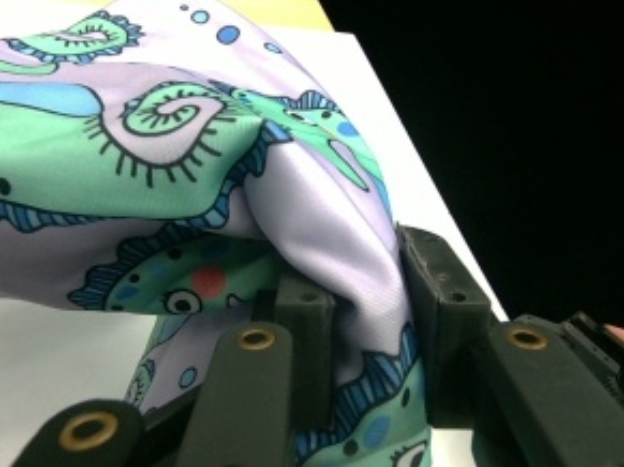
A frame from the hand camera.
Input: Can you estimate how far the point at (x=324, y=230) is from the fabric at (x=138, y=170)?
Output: About 0.033m.
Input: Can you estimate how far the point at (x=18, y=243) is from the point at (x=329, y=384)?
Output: About 0.059m.
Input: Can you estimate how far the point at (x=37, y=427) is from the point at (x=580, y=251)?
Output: About 1.201m.
